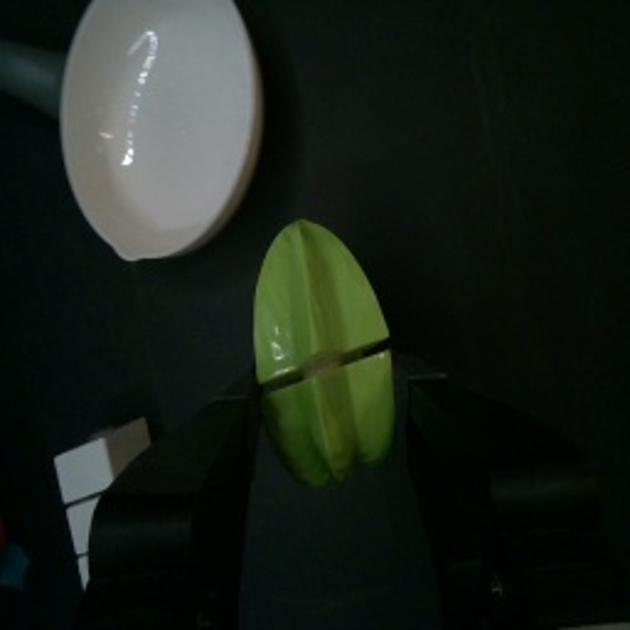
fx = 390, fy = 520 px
Question: Give the depth of the point at [141, 279] relative to the camera.
A. 6 centimetres
B. 11 centimetres
C. 23 centimetres
D. 47 centimetres
Answer: C

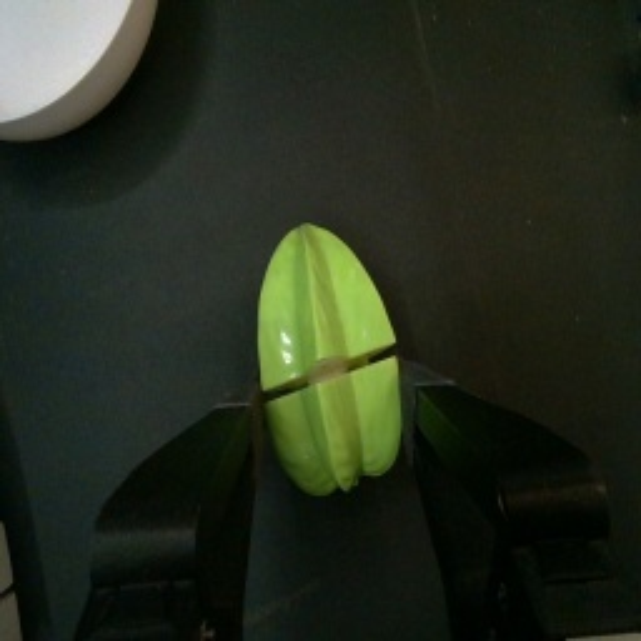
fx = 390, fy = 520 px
Question: Give the depth of the point at [68, 281] relative to the camera.
A. 16 centimetres
B. 10 centimetres
C. 41 centimetres
D. 25 centimetres
Answer: A

